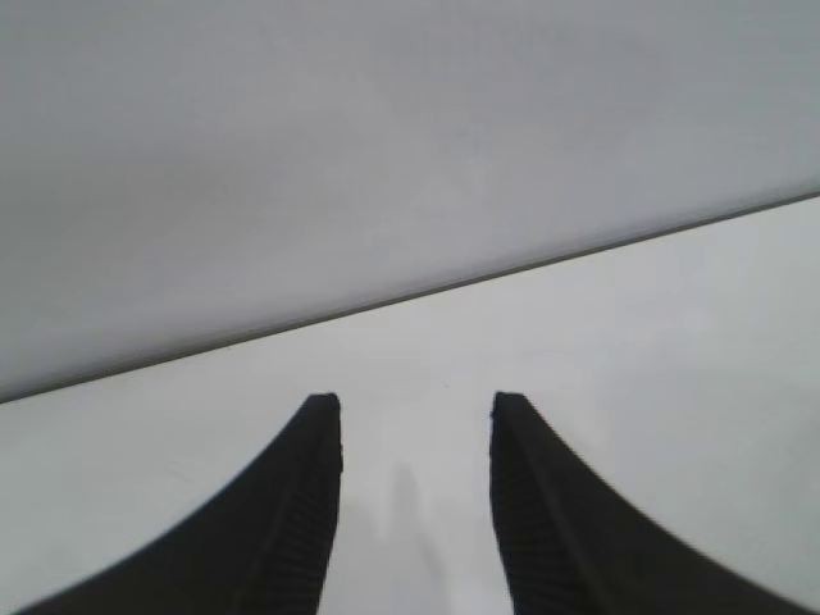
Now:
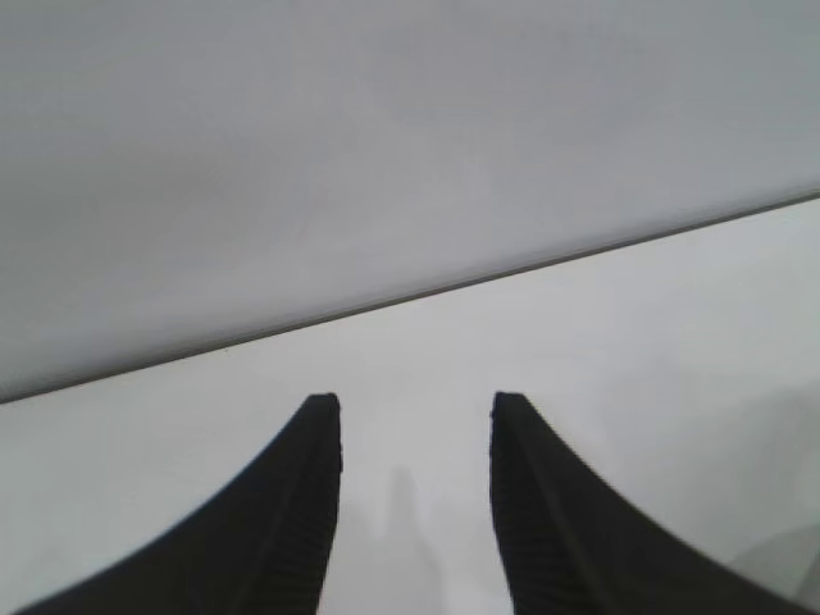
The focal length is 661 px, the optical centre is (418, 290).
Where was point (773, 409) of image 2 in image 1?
[774, 407]
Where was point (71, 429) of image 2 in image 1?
[70, 429]
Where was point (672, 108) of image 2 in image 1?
[672, 106]
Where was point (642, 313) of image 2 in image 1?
[643, 311]
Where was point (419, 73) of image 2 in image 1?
[420, 70]
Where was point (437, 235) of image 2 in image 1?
[437, 233]
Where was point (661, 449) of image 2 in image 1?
[662, 447]
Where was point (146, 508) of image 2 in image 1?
[146, 507]
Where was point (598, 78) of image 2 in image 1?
[599, 76]
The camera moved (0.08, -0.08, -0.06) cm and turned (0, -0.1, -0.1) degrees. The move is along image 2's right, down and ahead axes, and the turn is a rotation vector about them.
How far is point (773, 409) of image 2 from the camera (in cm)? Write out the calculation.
In image 1: (774, 407)
Lens distortion: small
Without the rotation = (774, 407) rotated by (0, 0.1, 0.1) degrees = (775, 408)
Parallax in x = 775 − 773 = 2 px, too small to triangulate
Depth by eye ≈ 29.2 cm
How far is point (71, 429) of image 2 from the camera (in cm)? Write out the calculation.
In image 1: (70, 429)
Lens distortion: small
Without the rotation = (70, 429) rotated by (0, 0.1, 0.1) degrees = (71, 428)
Parallax in y = 428 − 429 = -1 px, too small to triangulate
Depth by eye ≈ 28.2 cm
